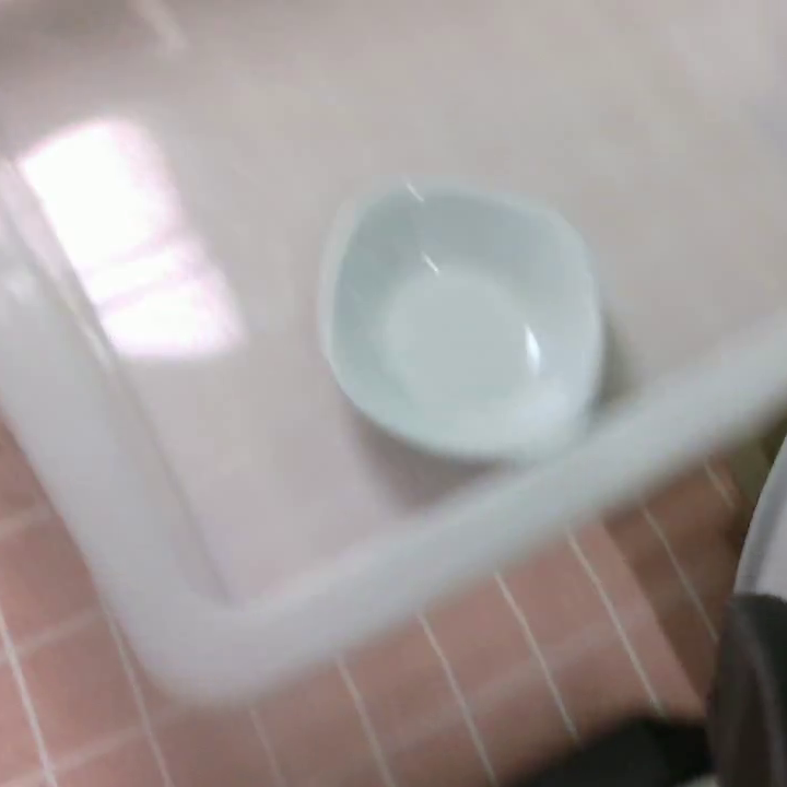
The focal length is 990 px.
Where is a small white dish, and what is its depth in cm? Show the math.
Pixel: (460, 318)
Opposite edges: (319, 307), (602, 338)
Size in pixels = √((602 − 319)² + (338 − 307)²) = 285 px
True size ≈ 12.5 cm
Depth = focal length × true size / size in pixels = 990 × 12.5 / 285 = 43.4 cm
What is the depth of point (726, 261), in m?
0.497
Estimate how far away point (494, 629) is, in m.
0.417
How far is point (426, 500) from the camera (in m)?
0.431
